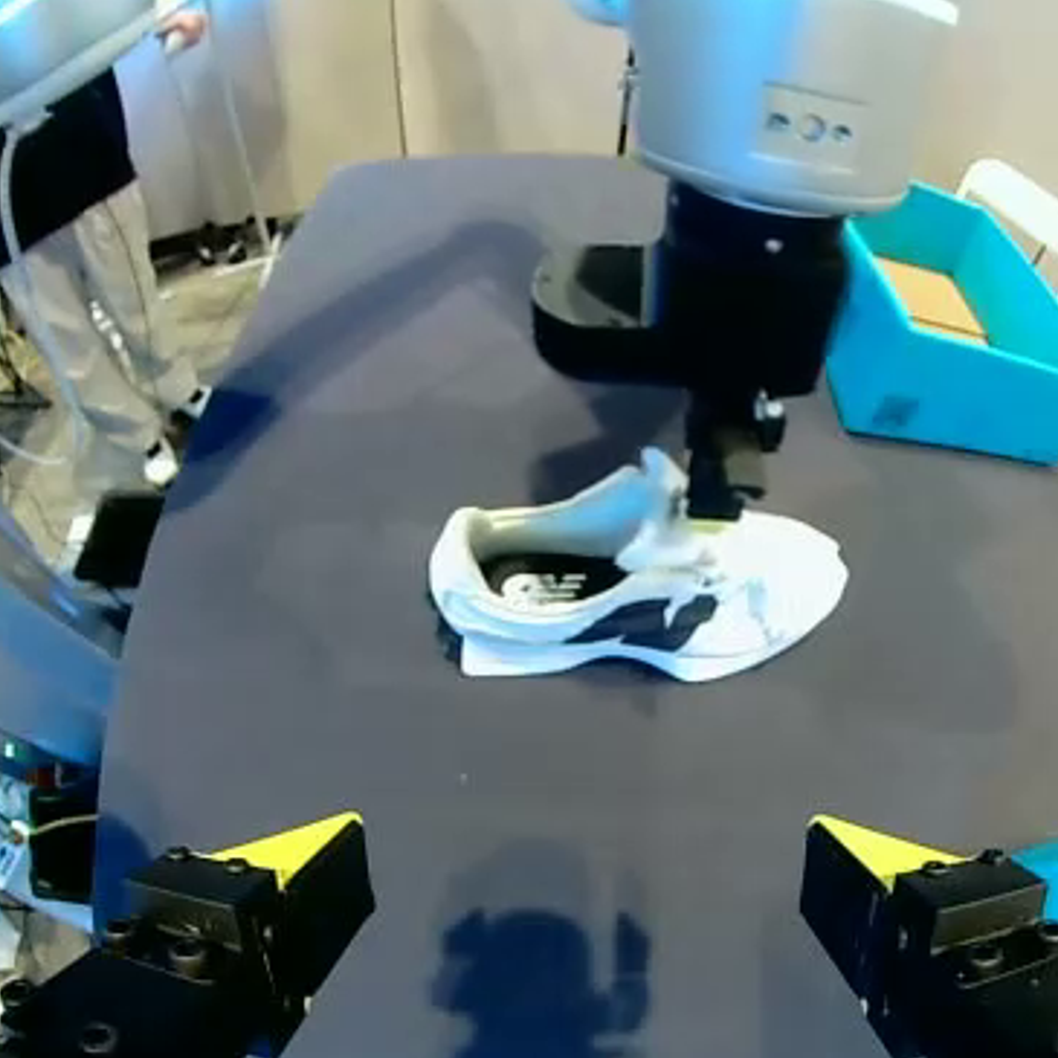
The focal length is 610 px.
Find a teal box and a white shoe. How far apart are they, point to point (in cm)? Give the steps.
Teal box: at (1021, 392), depth ≈ 45.9 cm
White shoe: at (610, 604), depth ≈ 35.3 cm
Gap in the image plane ≈ 45.9 cm
Depth gap = 45.9 - 35.3 = 10.6 cm
Distance = √(gap in the image plane² + depth gap²) = √(45.9² + 10.6²) = 47.1 cm
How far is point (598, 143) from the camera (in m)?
1.528
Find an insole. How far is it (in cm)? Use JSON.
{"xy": [531, 581], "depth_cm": 40.8}
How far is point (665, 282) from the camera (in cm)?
18.9
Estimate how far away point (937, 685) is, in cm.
43.9
